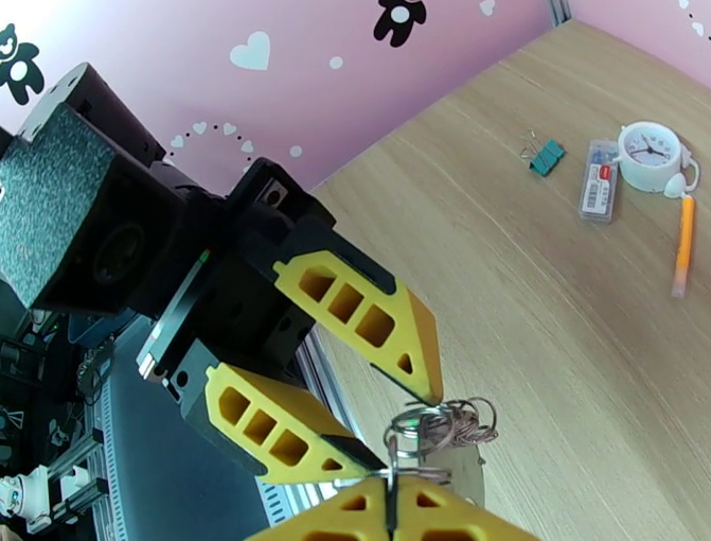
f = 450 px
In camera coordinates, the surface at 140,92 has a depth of 608 mm.
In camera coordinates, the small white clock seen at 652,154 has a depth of 441 mm.
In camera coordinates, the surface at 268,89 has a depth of 693 mm.
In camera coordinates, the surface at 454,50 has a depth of 752 mm.
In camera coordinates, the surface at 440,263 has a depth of 558 mm.
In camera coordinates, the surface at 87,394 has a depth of 823 mm.
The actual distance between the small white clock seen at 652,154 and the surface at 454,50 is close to 451 mm.
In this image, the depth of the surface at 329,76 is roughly 715 mm.
